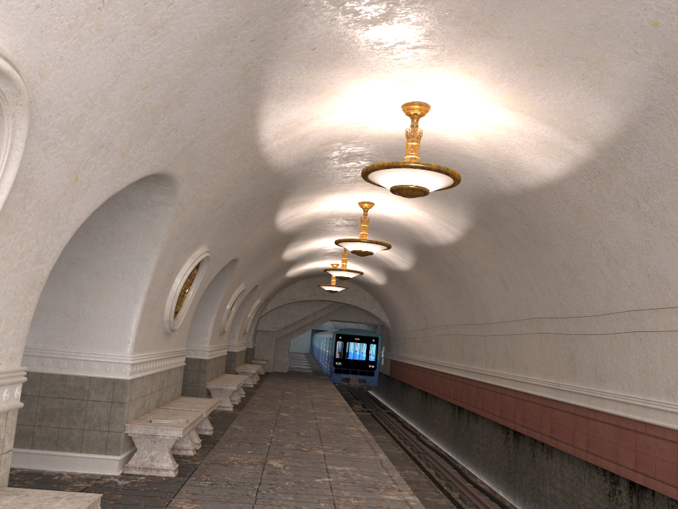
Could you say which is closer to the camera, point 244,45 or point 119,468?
point 244,45

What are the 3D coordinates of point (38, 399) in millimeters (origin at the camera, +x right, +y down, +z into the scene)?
(-3119, 1500, 6645)

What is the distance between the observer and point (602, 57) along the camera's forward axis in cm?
481

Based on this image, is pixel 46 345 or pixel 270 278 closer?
pixel 46 345

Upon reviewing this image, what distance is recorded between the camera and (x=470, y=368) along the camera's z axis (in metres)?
14.1

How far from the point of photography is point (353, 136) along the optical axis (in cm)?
755

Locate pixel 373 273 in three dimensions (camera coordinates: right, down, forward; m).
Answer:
(1.11, 0.61, 20.51)

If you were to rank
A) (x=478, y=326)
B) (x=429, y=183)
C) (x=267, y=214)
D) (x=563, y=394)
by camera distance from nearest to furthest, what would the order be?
(x=429, y=183), (x=563, y=394), (x=267, y=214), (x=478, y=326)

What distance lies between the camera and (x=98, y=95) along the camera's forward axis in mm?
3596

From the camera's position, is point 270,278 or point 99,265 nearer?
point 99,265

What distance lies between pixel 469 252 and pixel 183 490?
690 cm

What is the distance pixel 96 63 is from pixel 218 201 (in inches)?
162

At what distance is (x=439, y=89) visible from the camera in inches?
241

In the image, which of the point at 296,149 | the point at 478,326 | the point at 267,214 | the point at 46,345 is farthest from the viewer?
the point at 478,326

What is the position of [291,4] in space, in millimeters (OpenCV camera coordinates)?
(-304, -1613, 4173)

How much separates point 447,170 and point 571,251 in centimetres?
275

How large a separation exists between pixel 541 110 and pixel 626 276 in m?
2.29

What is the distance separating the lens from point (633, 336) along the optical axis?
7244 millimetres

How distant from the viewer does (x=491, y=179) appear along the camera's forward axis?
8144 millimetres

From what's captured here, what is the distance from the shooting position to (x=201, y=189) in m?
6.57

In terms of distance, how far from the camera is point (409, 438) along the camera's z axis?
17251mm

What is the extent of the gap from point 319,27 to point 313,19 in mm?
152

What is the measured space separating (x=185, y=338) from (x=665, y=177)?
7044mm
